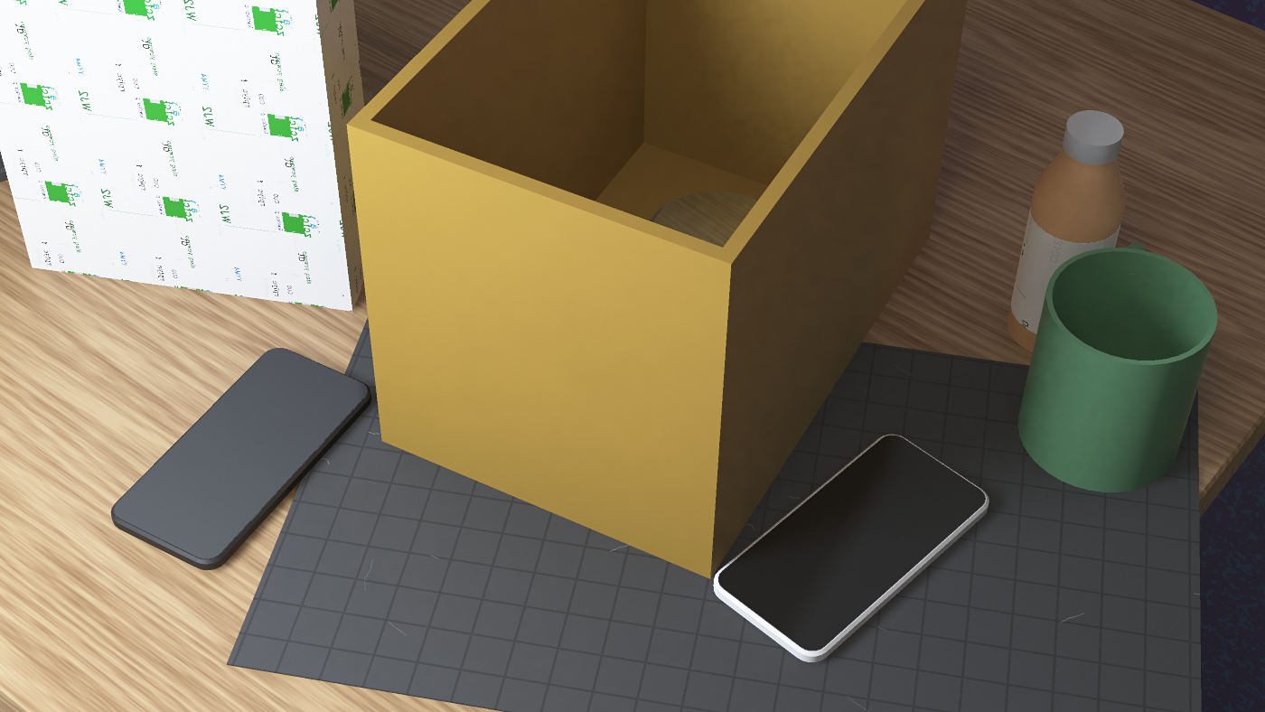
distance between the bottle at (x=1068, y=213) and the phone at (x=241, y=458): 462 millimeters.
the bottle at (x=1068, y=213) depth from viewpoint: 1078 millimeters.
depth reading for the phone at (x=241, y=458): 1076 millimeters.
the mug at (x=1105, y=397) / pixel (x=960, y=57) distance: 390 millimeters.
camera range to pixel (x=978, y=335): 1163 millimeters.
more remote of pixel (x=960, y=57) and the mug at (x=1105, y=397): Pixel (x=960, y=57).
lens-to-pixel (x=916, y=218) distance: 1172 millimeters.
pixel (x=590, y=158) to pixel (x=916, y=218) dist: 197 millimeters.
